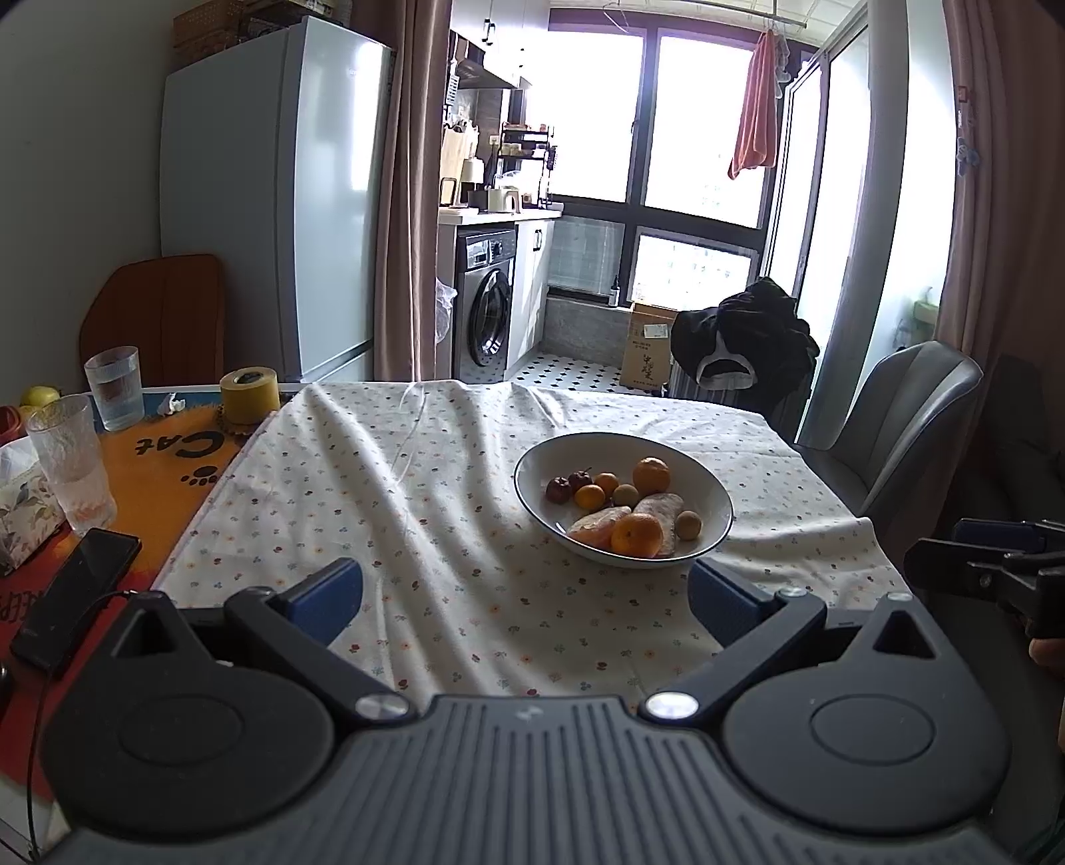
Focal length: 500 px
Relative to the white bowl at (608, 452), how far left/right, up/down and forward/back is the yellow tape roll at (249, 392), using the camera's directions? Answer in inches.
Left 16.9 inches, up 2.9 inches, forward 0.9 inches
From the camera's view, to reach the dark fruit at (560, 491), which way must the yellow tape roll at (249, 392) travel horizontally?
Right
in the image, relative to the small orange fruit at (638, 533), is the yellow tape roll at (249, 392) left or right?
Left
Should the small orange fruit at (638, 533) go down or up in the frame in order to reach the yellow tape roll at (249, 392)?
Up
